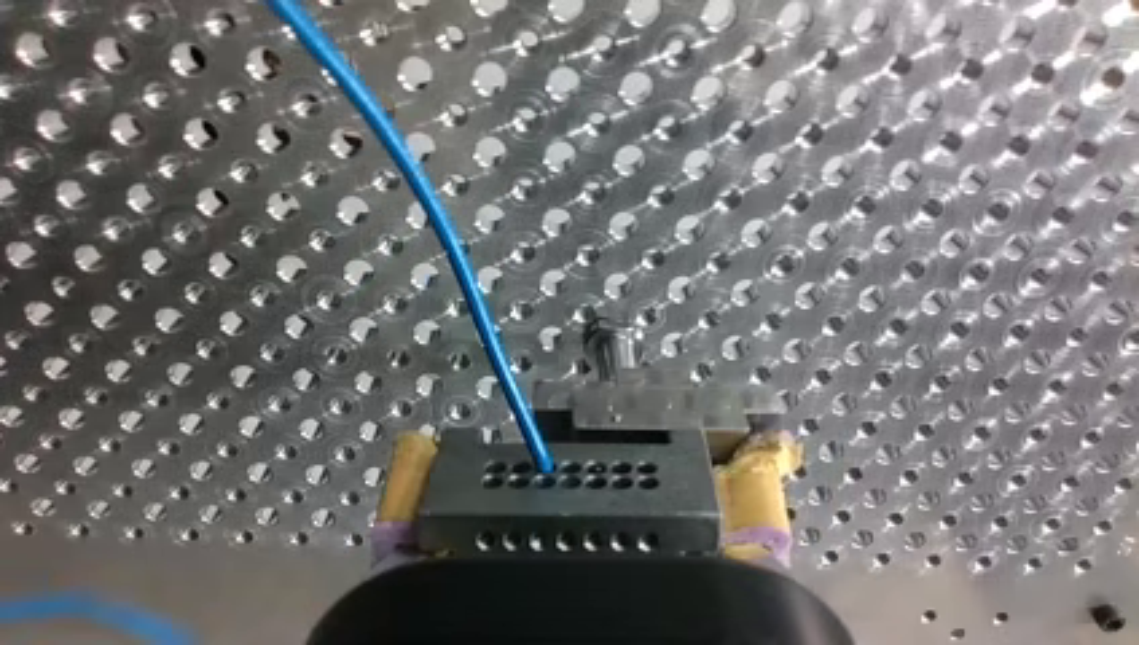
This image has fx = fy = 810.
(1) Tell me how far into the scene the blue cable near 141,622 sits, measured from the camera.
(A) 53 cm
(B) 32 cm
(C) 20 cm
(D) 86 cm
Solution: (B)
